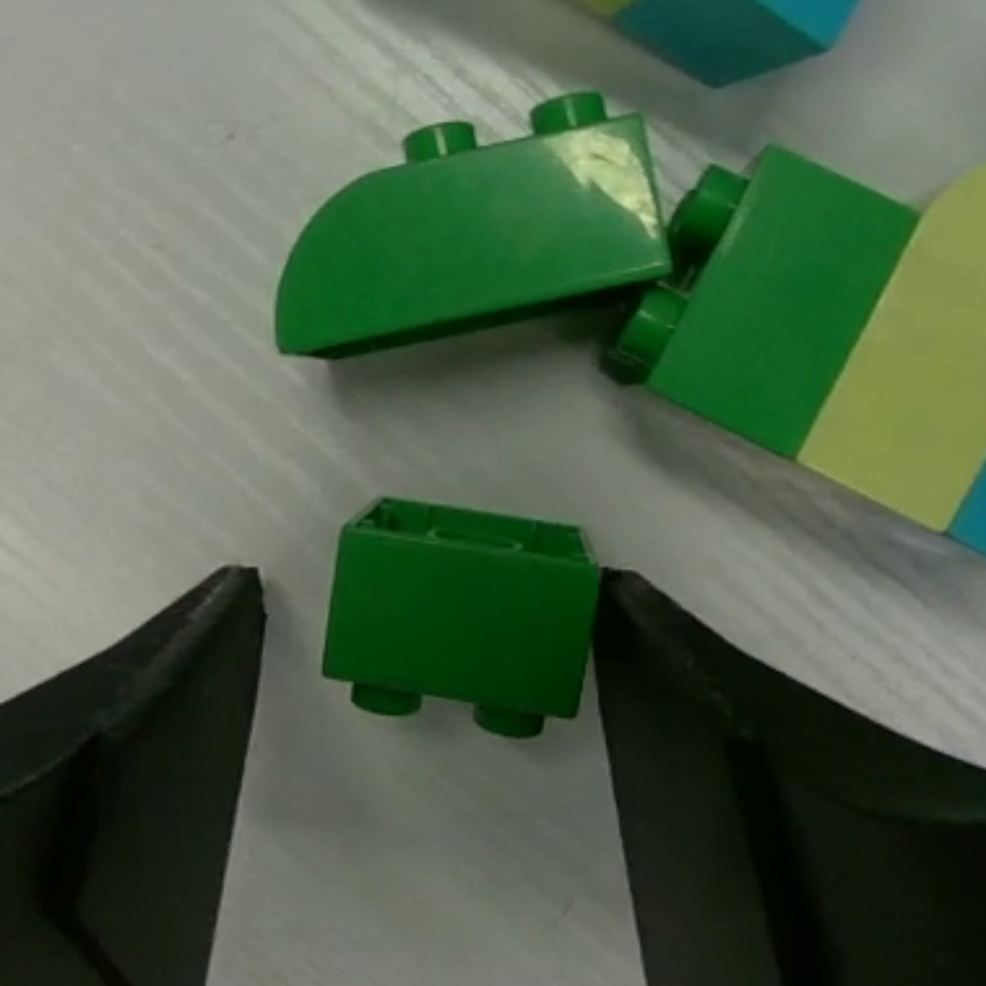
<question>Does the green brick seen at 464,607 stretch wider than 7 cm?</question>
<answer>no</answer>
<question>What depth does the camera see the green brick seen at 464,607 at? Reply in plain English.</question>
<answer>The green brick seen at 464,607 sits about 12.1 cm away.</answer>
